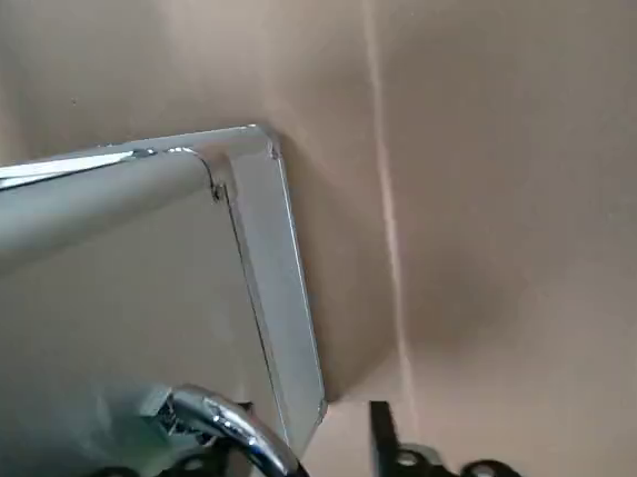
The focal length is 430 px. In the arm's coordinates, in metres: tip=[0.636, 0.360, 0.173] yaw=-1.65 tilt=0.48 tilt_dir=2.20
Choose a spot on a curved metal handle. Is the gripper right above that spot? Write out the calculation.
Curved metal handle: at (203, 410)
Where the gripper would land: (313, 419)
Offset right in the picture ≈ -0.026 m
Offset up in the picture ≈ 0.017 m
Picture right, in the arm's axes = (cos(yaw), sin(yaw)) = (cos(-1.65), sin(-1.65)) = (-0.079, -0.997)
Picture up, in the arm's axes = (-sin(yaw), cos(yaw)) = (0.997, -0.079)
Move = offset right · picture right + offset up · picture up = -0.026 · (-0.079, -0.997) + 0.017 · (0.997, -0.079) = (0.019, 0.025) m
Target = tip + move = (0.636, 0.360) + (0.019, 0.025) = (0.655, 0.385) m
Distance to move = √(0.019² + 0.025²) = 0.031 m
Lined up (within 0.02 m)? 0.031 ≥ 0.02, so no
